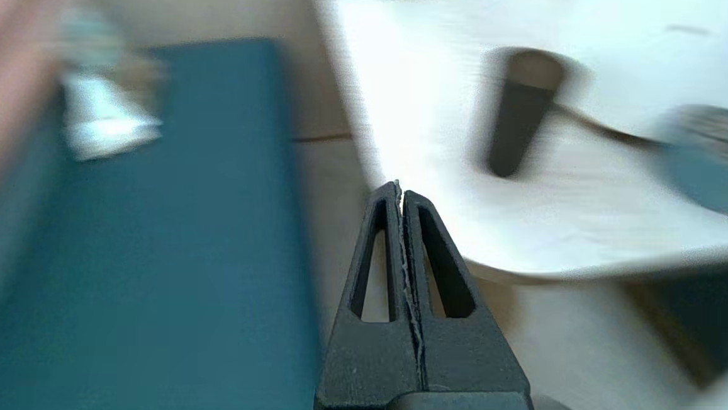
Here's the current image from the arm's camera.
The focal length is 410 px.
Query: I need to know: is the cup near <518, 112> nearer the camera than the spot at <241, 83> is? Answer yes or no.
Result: Yes
